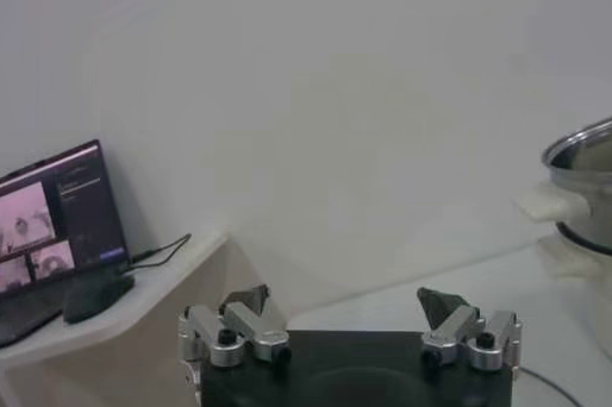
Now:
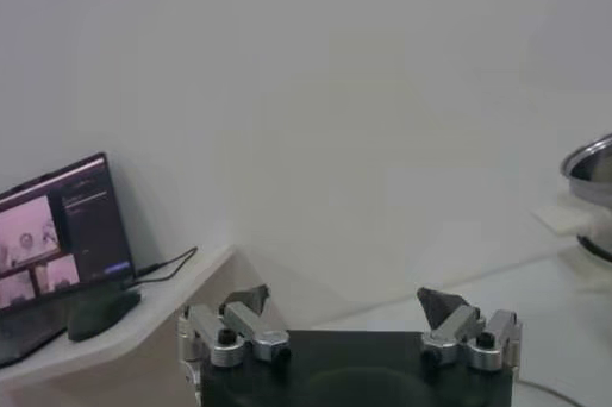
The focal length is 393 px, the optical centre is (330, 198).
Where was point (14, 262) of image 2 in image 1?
[10, 248]
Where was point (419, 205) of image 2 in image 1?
[409, 193]
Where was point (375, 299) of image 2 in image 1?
[365, 285]
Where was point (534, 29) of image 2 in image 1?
[523, 20]
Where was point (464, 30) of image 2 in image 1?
[455, 20]
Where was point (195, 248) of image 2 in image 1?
[189, 234]
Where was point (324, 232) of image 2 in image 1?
[316, 220]
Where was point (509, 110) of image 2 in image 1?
[497, 100]
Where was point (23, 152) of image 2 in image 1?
[17, 139]
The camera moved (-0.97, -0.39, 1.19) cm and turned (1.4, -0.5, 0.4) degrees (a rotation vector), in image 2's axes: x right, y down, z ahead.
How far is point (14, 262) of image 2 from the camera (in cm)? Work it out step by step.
In image 1: (10, 248)
Lens distortion: small
Corrected for the turn = (10, 248) rotated by (-1.4, 0.5, -0.4) degrees = (15, 260)
Parallax in y = 260 - 262 = -2 px, too small to triangulate
Depth ~ 78.1 cm
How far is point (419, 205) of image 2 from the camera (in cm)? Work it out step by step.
In image 1: (409, 193)
Lens distortion: small
Corrected for the turn = (409, 193) rotated by (-1.4, 0.5, -0.4) degrees = (413, 202)
Parallax in x = 413 - 419 = -6 px, too small to triangulate
Depth ~ 69.7 cm
